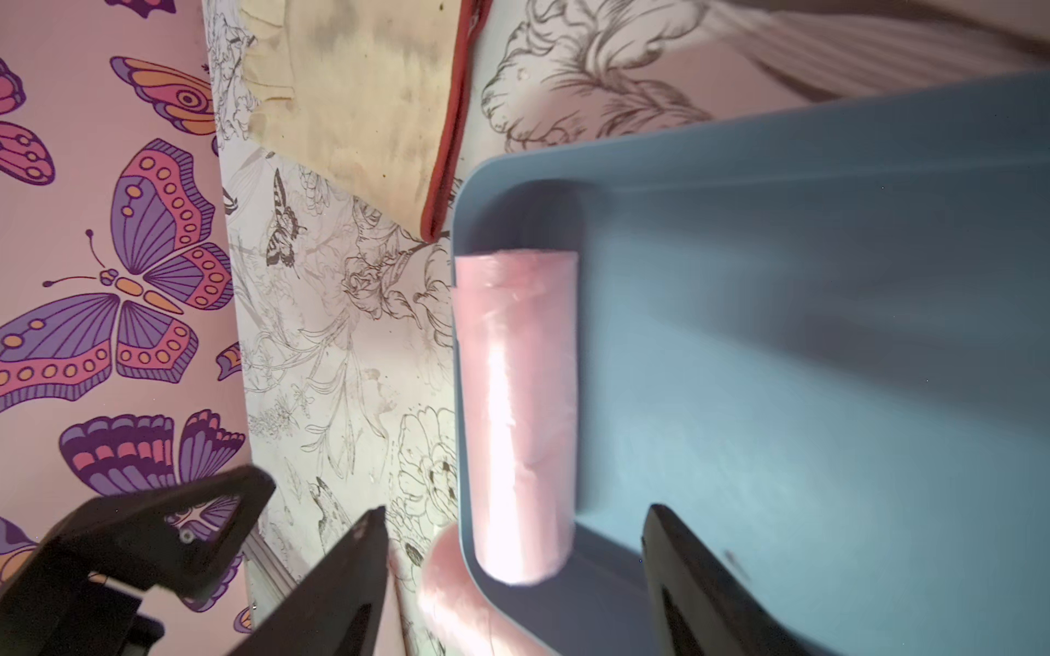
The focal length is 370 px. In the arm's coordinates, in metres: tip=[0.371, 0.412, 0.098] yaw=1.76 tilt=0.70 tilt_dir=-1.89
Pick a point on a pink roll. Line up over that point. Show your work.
Pink roll: at (515, 288)
Spot straight below the gripper: (631, 425)
Gap right in the image ~ -0.029 m
Gap up in the image ~ 0.056 m
Image right, in the arm's axes = (cos(yaw), sin(yaw)) = (cos(1.76), sin(1.76)) = (-0.188, 0.982)
Image up, in the arm's axes = (-sin(yaw), cos(yaw)) = (-0.982, -0.188)
Move = gap right * image right + gap up * image up = -0.029 * (-0.188, 0.982) + 0.056 * (-0.982, -0.188) = (-0.050, -0.039) m
Target = tip + move = (0.371, 0.412) + (-0.050, -0.039) = (0.321, 0.373) m
Length of the move = sqrt((-0.050)**2 + (-0.039)**2) = 0.063 m
Lined up already (within 0.02 m)? 0.063 >= 0.02, so no
